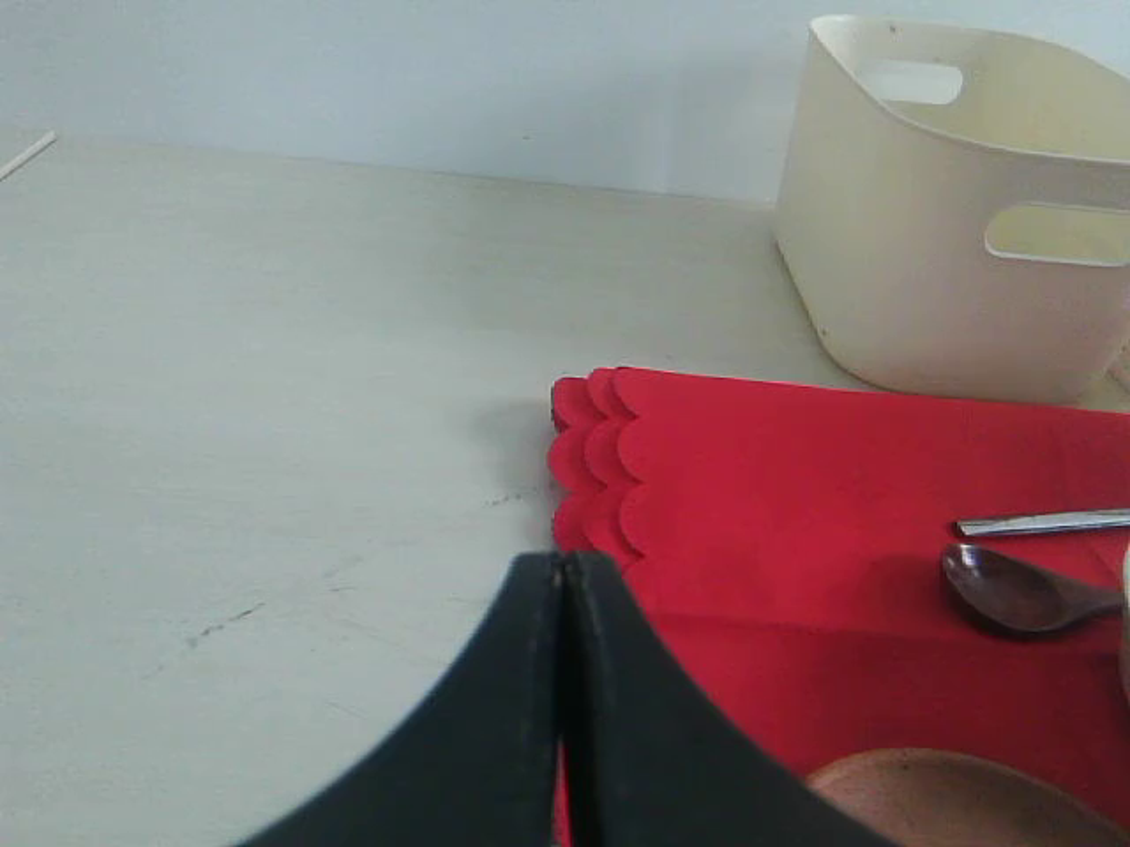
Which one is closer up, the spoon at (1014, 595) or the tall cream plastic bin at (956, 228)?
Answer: the spoon
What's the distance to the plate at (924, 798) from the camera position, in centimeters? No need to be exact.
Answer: around 28 cm
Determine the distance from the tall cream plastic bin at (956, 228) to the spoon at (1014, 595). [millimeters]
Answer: around 168 mm
